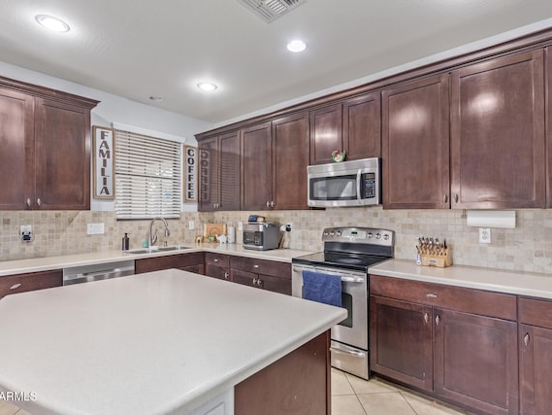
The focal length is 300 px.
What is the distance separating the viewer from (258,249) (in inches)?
140

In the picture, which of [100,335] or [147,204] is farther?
[147,204]

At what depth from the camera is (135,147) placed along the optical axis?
3740mm

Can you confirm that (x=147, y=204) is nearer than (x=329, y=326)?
No

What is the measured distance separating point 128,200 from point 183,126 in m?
1.32

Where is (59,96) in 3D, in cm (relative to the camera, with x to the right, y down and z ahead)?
(-204, -104, 287)

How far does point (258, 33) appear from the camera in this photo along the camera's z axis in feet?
7.42

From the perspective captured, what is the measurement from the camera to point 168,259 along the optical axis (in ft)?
11.1

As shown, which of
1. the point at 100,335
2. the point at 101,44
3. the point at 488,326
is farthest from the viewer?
the point at 101,44

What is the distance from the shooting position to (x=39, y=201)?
274cm

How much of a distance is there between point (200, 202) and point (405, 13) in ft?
10.9

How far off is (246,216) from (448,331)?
9.05 feet

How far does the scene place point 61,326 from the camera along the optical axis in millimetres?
1126

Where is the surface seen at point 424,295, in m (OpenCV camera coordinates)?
(1.07, 0.64, 2.18)

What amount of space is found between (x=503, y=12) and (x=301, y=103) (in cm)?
175

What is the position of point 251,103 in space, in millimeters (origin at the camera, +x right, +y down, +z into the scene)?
(-306, -1307, 3829)

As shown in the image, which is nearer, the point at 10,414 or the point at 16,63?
the point at 10,414

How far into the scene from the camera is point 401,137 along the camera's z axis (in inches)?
101

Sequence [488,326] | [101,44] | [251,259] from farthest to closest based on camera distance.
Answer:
[251,259], [101,44], [488,326]

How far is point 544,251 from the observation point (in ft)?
7.16

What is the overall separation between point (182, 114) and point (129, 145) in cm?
92

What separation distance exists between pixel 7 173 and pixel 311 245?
2.95 m

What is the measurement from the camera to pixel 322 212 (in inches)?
136
